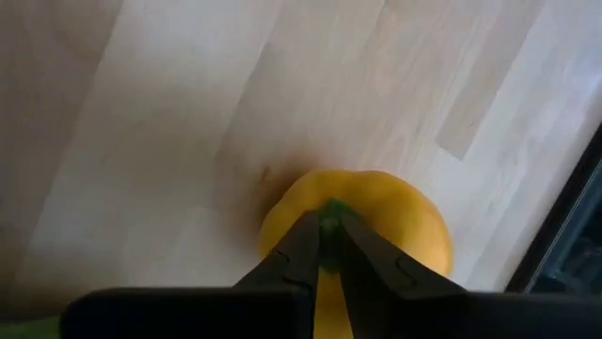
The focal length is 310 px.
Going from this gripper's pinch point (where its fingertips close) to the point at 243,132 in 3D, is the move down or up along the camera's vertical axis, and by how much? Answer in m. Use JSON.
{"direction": "up", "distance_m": 0.035}

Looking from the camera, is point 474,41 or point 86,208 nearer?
point 86,208

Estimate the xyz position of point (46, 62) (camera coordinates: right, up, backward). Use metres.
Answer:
(-0.075, 0.031, -0.088)

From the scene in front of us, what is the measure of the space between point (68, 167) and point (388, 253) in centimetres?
10.3

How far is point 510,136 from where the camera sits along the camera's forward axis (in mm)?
276

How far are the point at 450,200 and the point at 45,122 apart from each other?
0.260 meters

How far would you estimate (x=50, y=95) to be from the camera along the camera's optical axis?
9.1cm

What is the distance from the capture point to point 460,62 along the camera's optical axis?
0.196 metres

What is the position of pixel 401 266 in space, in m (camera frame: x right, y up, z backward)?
(0.021, -0.021, -0.067)

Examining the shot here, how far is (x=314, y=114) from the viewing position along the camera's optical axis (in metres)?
0.147

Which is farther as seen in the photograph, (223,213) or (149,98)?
(223,213)

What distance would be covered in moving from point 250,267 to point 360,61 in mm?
119

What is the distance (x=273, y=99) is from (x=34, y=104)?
0.261 feet

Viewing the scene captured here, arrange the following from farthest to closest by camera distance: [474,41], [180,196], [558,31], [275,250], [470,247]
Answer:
[470,247] → [558,31] → [474,41] → [180,196] → [275,250]

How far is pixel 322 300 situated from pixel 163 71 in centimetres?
9.5

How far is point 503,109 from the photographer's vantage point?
251mm

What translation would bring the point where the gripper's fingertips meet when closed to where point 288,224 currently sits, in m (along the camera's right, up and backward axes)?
(-0.017, -0.004, -0.017)

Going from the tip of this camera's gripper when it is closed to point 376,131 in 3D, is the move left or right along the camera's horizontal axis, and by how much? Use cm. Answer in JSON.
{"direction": "right", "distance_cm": 3.1}

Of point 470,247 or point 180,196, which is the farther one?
point 470,247

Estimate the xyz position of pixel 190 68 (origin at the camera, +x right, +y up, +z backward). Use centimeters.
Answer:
(-4.1, 3.7, -10.9)

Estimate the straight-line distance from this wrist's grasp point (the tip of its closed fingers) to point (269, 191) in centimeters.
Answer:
4.8

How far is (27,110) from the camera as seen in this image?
0.089 metres

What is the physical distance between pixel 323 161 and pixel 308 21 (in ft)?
0.219

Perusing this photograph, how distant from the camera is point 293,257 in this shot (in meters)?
0.071

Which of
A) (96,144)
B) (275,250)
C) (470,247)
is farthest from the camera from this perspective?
(470,247)

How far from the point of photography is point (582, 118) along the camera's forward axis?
0.370m

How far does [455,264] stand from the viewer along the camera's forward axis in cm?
30.9
